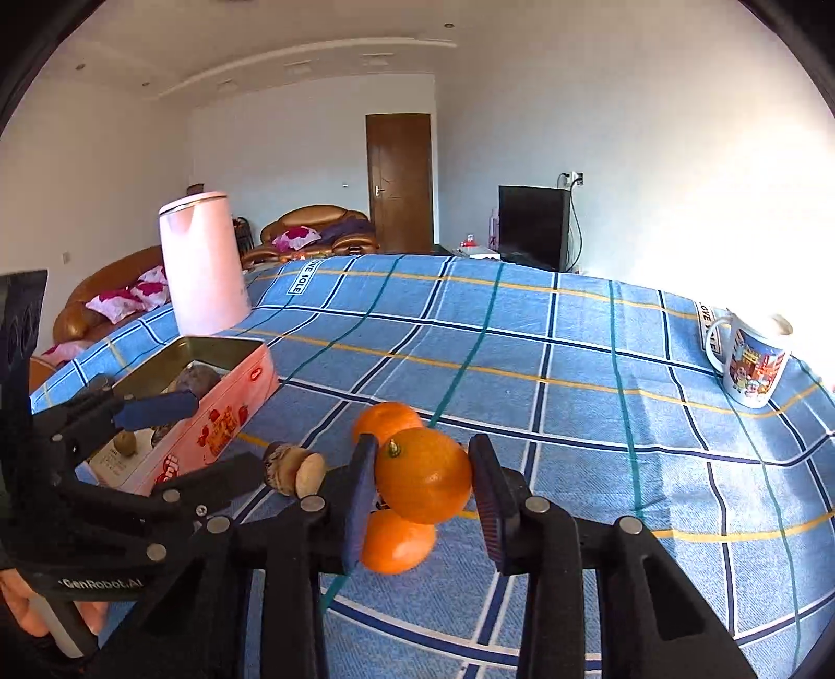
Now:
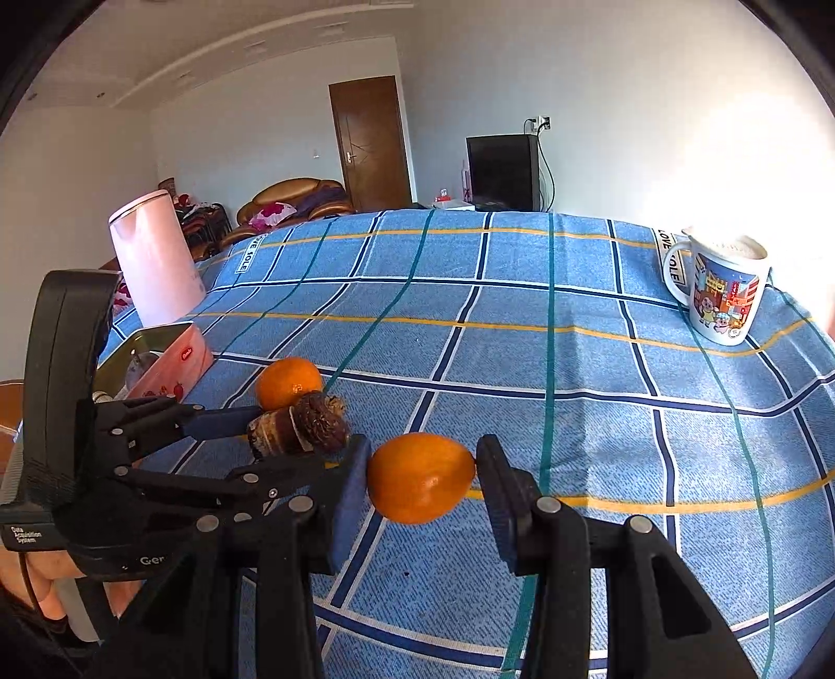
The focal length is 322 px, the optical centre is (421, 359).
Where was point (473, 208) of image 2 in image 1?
[498, 256]
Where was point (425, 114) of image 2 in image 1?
[456, 157]
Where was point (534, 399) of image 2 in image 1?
[620, 452]
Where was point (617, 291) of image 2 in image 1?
[666, 358]
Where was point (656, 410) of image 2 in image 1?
[708, 462]
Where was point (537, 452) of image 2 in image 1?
[630, 496]
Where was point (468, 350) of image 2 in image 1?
[556, 406]
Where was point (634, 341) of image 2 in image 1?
[685, 404]
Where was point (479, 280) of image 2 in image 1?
[550, 338]
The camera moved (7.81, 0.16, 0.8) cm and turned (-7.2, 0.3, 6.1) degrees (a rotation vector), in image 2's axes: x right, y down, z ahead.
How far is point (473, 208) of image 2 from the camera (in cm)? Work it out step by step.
Same point in image 1: (498, 256)
Lens distortion: too large to triangulate
Estimated depth: about 198.9 cm
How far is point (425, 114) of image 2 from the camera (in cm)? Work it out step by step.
Same point in image 1: (456, 157)
Lens distortion: too large to triangulate
Estimated depth: about 275.0 cm
